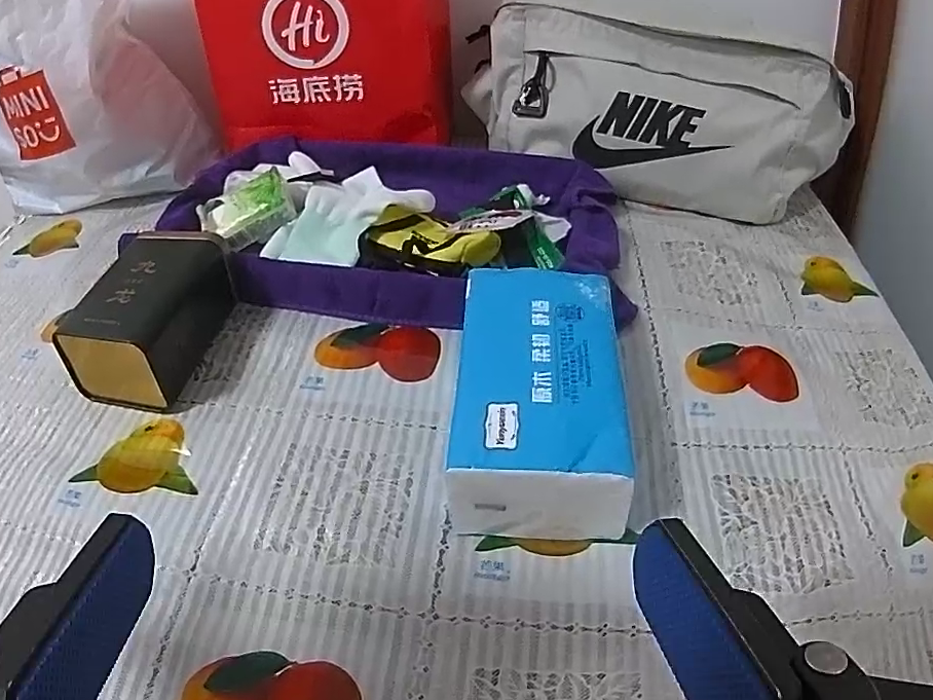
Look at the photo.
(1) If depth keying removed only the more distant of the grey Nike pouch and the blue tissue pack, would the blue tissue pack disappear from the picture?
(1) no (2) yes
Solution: 1
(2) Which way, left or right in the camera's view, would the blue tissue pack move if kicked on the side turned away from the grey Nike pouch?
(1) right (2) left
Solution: 1
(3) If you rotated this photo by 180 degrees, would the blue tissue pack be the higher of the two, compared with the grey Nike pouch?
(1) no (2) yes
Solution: 2
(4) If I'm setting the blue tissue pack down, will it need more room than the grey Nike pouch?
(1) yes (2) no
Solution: 2
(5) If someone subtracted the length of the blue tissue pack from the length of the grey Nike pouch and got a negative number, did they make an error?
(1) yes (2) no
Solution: 1
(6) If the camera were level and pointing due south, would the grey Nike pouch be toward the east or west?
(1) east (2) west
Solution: 2
